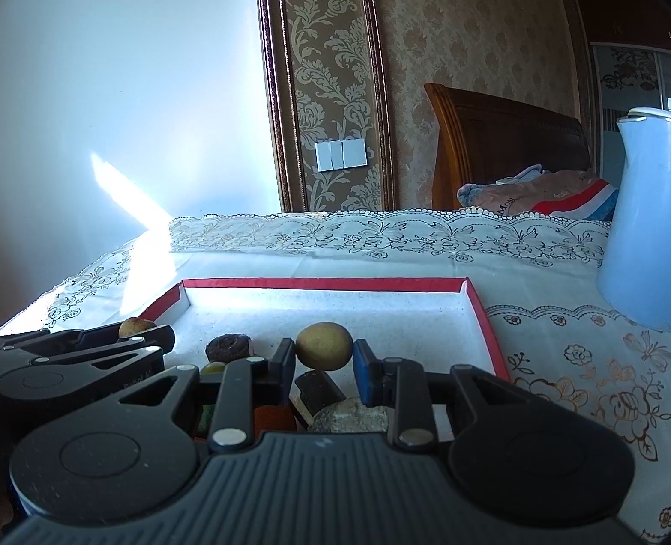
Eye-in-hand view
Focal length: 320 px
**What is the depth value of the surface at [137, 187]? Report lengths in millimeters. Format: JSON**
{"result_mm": 763}

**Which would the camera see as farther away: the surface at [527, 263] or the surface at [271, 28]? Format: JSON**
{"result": "surface at [271, 28]"}

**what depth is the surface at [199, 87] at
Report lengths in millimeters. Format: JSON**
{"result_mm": 729}

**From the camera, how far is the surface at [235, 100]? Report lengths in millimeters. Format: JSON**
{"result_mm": 777}

